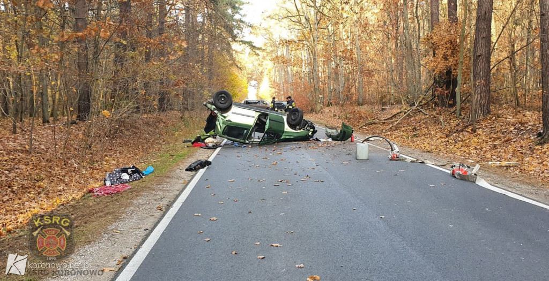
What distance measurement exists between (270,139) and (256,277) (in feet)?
41.7

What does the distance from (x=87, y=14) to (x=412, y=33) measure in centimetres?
3267

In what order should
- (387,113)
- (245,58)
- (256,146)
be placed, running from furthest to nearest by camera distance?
(245,58) > (387,113) > (256,146)

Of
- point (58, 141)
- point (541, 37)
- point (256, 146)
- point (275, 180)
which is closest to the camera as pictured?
point (275, 180)

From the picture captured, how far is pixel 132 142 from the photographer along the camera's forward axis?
16172 mm

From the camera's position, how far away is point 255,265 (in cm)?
424

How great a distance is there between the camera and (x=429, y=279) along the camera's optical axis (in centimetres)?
380

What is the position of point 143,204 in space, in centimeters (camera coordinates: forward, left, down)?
(722, 246, 120)

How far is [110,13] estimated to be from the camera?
18.1 m

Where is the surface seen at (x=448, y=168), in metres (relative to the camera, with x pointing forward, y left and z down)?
(9.93, -4.51, 0.72)

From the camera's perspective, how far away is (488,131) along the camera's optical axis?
14.2 metres

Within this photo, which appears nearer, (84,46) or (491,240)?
(491,240)

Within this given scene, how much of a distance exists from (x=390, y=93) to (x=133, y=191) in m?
31.4

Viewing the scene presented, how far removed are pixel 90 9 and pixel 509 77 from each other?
85.2 ft

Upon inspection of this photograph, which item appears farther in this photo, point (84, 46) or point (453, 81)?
point (453, 81)

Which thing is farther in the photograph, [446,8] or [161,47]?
[446,8]

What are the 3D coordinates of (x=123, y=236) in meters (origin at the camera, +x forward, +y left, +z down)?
(5.46, 2.16, 1.37)

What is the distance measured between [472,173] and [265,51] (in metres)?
33.1

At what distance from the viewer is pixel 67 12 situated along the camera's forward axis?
628 inches

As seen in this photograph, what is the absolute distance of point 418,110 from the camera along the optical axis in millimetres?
21469

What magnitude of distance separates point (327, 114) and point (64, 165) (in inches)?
1122

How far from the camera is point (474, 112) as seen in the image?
14812 mm

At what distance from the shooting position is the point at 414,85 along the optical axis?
73.3 feet
